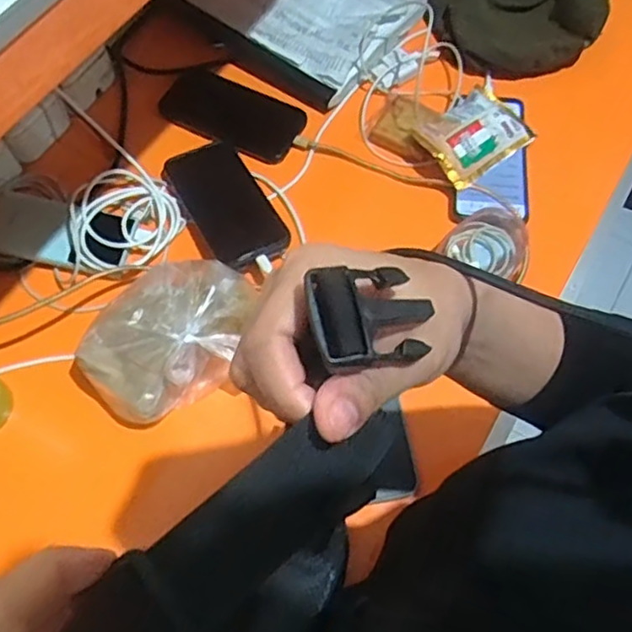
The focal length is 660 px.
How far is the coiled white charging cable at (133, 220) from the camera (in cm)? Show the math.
Opposite edges: (68, 220), (185, 220)
True span: about 11.7 cm
Span in the image = 185 - 68 = 117 px
Depth = focal length * true span / span in the image = 660 * 11.7 / 117 = 66.0 cm
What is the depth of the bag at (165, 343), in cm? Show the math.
Opposite edges: (101, 404), (244, 276)
True span: about 16.8 cm
Span in the image = sqrt((244 - 101)^2 + (404 - 276)^2) = 192 px
Depth = focal length * true span / span in the image = 660 * 16.8 / 192 = 57.8 cm
